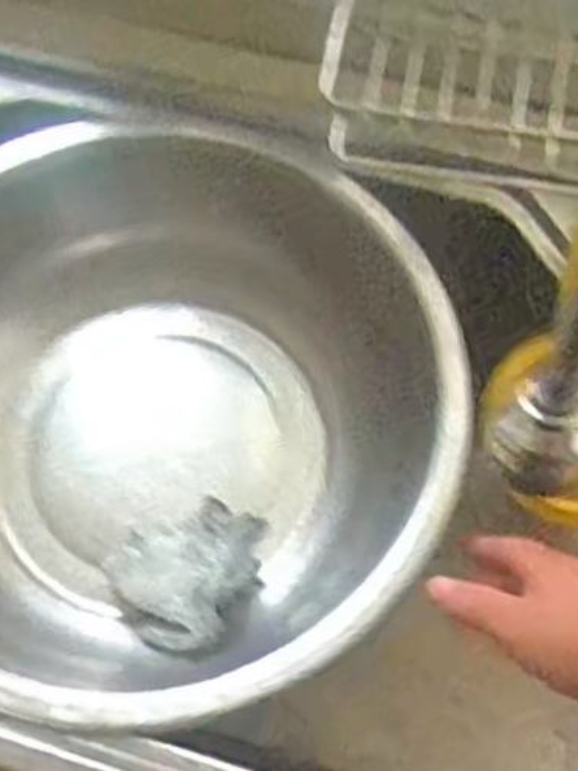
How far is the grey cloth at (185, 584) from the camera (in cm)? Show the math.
Edges: (115, 596), (267, 524)
Physical span ≈ 10.8 cm
Span in the image = √((267 − 115)² + (596 − 524)²) = 168 px
Focal length ≈ 990 px
Distance from the camera = focal length × physical span ÷ span in the image = 990 × 10.8 ÷ 168 = 63.6 cm
